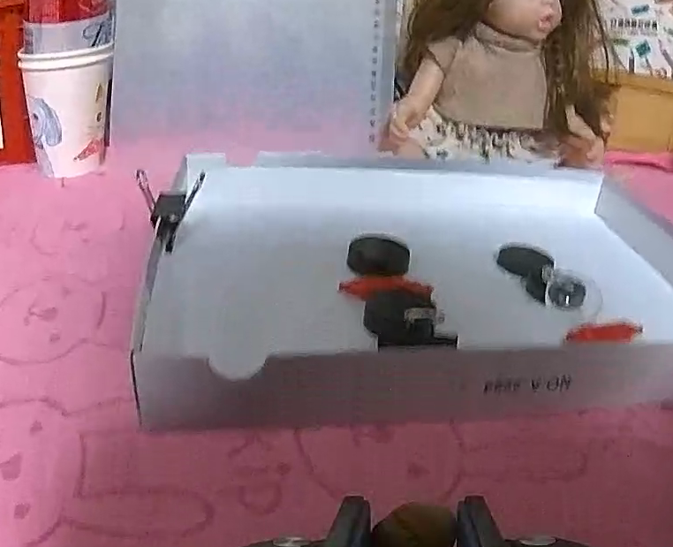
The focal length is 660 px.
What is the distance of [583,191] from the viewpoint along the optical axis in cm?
45.8

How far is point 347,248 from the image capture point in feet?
1.221

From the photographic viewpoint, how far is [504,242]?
15.63 inches

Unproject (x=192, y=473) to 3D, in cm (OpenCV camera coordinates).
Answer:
(-5.1, 6.8, 21.8)

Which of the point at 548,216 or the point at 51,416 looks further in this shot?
the point at 548,216

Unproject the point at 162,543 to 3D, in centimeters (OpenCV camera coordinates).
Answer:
(-5.6, 8.2, 18.9)

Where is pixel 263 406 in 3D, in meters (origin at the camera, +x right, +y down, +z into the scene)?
(-0.027, 0.047, 0.234)

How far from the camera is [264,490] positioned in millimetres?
213

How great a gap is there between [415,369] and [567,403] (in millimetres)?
70

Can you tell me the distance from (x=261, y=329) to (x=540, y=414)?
12.6 centimetres

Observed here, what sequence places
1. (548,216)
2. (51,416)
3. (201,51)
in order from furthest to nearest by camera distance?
(201,51) → (548,216) → (51,416)

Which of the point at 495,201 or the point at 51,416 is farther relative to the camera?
the point at 495,201

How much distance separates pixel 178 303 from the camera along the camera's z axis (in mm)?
304

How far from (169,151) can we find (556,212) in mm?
292

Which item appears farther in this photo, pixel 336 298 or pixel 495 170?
pixel 495 170

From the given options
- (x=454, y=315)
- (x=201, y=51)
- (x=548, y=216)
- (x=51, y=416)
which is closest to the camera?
(x=51, y=416)

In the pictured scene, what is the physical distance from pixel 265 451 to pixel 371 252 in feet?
0.487

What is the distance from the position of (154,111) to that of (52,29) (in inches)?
4.14

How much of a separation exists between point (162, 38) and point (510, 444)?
40.0cm

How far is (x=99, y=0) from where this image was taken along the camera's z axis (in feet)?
1.406

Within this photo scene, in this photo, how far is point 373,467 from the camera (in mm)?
225

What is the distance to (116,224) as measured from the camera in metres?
0.397

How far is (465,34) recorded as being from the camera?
50.8 centimetres
